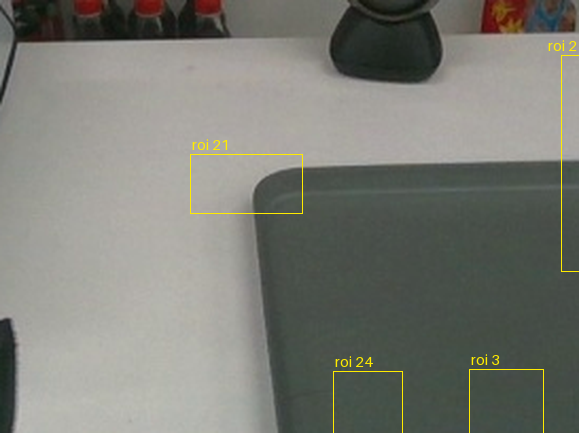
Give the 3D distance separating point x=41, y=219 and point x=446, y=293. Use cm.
25.1 cm
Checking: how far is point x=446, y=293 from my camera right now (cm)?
49.1 cm
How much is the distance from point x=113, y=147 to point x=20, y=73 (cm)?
15.2 cm
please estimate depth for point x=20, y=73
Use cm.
70.5 cm
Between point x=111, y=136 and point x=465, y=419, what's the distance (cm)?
33.5 cm
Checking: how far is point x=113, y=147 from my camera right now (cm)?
61.4 cm
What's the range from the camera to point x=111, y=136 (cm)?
62.6 cm
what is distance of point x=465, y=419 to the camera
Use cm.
41.7 cm
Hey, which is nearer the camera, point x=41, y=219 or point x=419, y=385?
Point x=419, y=385
